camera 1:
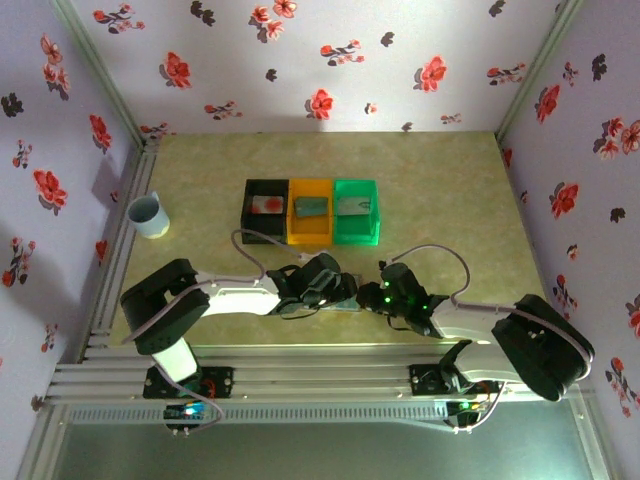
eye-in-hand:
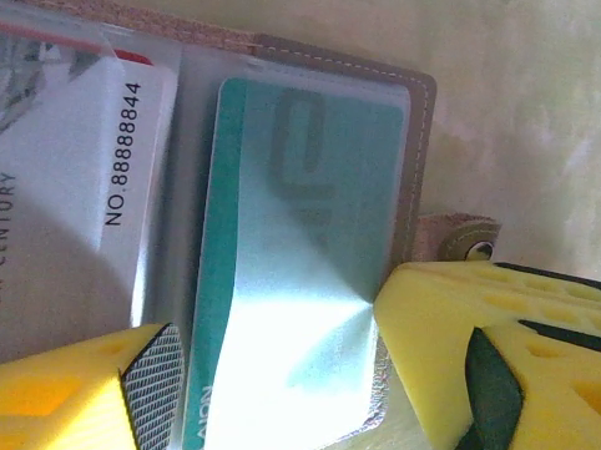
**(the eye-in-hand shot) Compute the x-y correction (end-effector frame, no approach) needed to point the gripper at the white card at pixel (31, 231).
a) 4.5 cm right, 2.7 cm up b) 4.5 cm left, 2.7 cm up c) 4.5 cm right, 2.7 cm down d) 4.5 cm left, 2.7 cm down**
b

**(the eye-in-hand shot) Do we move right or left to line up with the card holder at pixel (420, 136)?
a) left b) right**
b

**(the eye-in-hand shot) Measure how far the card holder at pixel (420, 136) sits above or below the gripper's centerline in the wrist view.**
1.0 cm up

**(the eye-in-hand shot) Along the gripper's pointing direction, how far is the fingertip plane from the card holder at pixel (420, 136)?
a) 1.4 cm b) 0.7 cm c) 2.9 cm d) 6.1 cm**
d

